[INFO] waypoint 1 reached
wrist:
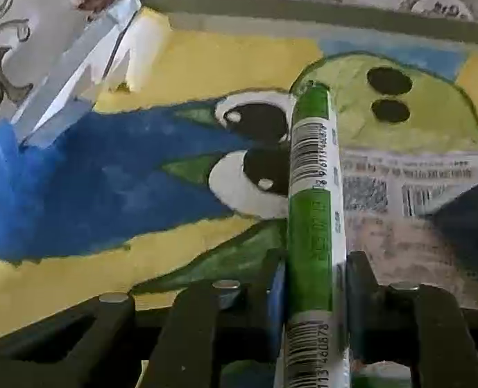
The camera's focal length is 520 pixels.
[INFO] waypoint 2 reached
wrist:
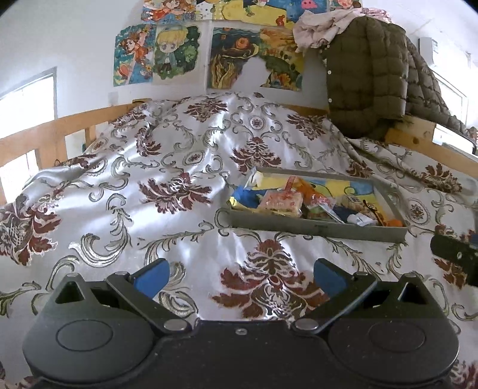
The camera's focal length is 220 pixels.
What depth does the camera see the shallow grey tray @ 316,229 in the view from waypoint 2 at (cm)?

37.4

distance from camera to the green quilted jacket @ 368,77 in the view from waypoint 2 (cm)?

69.5

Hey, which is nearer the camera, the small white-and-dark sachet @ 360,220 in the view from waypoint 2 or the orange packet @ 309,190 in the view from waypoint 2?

small white-and-dark sachet

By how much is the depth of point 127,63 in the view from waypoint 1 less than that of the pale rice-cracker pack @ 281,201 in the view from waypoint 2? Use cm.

13.0

